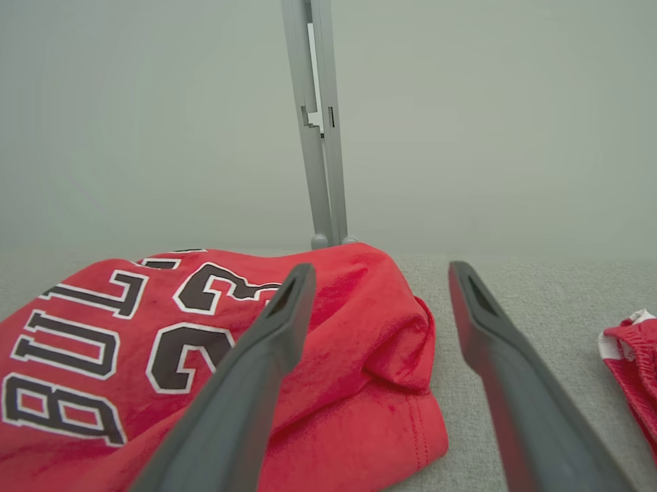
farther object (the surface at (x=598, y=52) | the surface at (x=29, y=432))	The surface at (x=598, y=52).
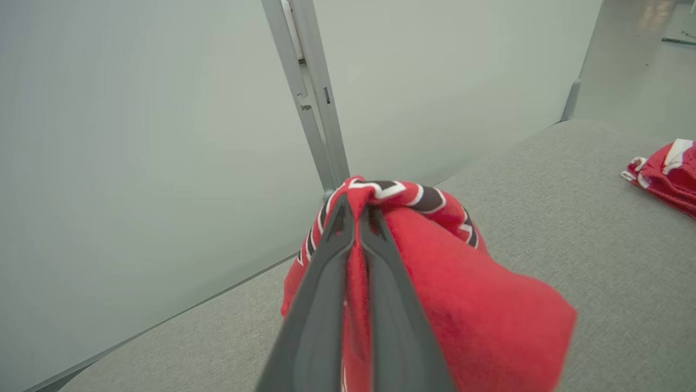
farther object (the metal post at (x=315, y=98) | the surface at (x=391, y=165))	The surface at (x=391, y=165).
